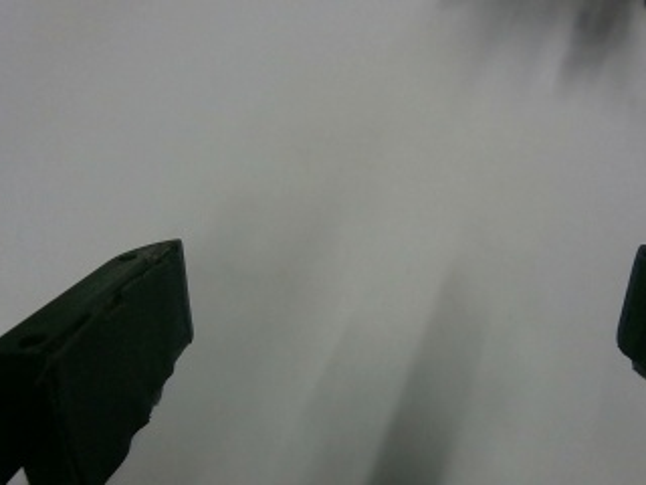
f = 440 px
Compare the depth of the spot at pixel (640, 219) and the spot at pixel (204, 368); which is closer to the camera? Answer in a sentence.
Answer: That's the spot at pixel (204, 368).
depth from camera for the spot at pixel (404, 344)
Roughly is fine. Tell me briefly.
Answer: Close to 16 centimeters.
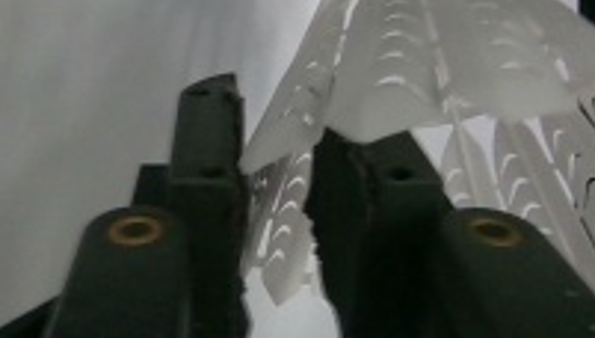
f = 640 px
Compare the depth of the spot at pixel (424, 31) and the spot at pixel (75, 146); which is closer to the camera? Answer in a sentence.
Answer: That's the spot at pixel (424, 31).
depth from camera for the spot at pixel (389, 268)
Roughly is fine. Tell me briefly.
Answer: Close to 8 centimeters.
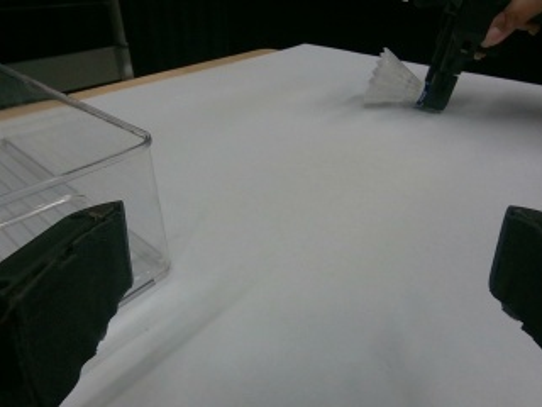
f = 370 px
Compare the depth of the spot at pixel (507, 31) and the spot at pixel (310, 190); which is closer to the camera? Answer in a sentence.
Answer: That's the spot at pixel (310, 190).
depth from camera for the spot at pixel (217, 150)
Roughly is fine. Tell me briefly.
Answer: Close to 32 centimeters.
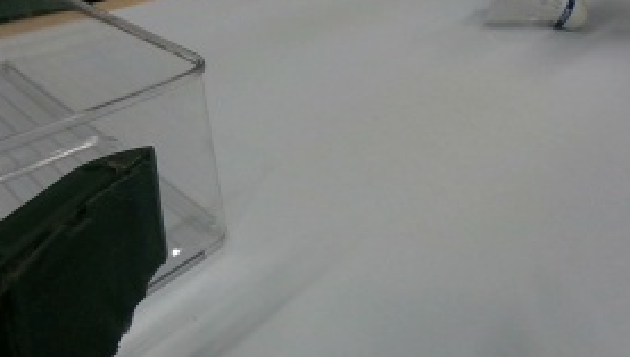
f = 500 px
Compare the depth of the spot at pixel (326, 355) and the spot at pixel (517, 137); which is closer to the camera? Answer in a sentence.
Answer: That's the spot at pixel (326, 355).
depth from camera for the spot at pixel (435, 271)
Roughly is fine. Tell me briefly.
Answer: Close to 19 centimeters.
